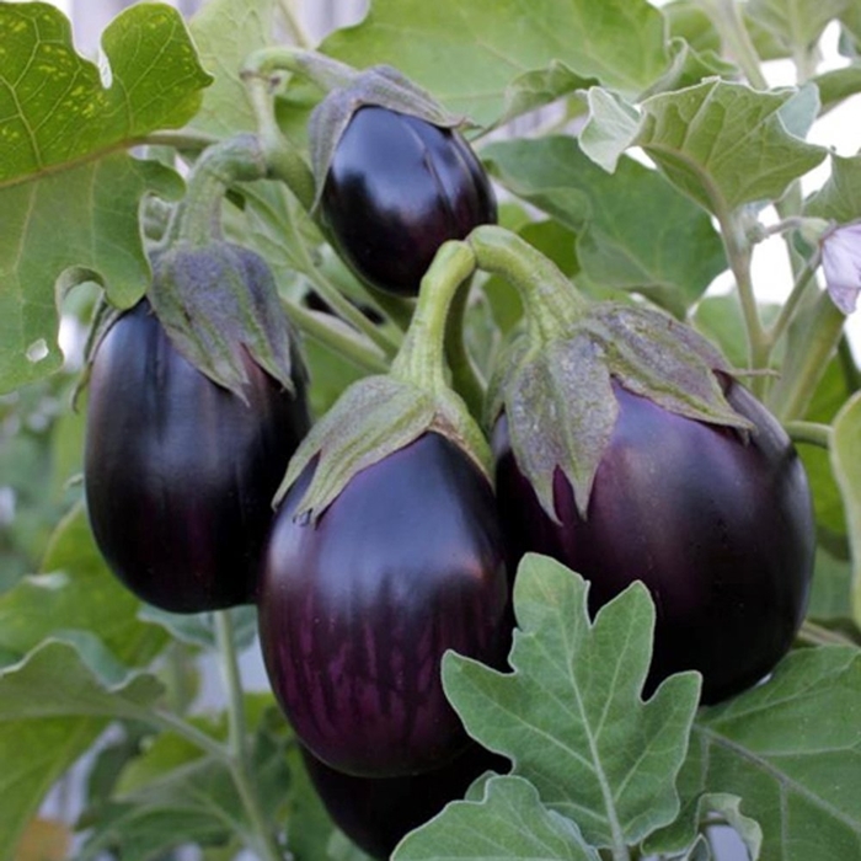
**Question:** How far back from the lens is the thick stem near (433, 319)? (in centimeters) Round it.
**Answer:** It's roughly 65 centimeters from the lens.

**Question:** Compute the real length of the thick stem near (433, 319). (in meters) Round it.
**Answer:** It measures roughly 0.04 meters.

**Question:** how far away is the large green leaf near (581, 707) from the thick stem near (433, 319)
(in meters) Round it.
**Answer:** Around 0.12 meters, point to point.

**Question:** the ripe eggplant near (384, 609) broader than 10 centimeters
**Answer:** No.

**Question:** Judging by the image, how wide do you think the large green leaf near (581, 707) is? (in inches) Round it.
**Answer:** Looks like 3 inches.

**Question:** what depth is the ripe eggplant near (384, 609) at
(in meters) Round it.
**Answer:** That's 0.60 meters.

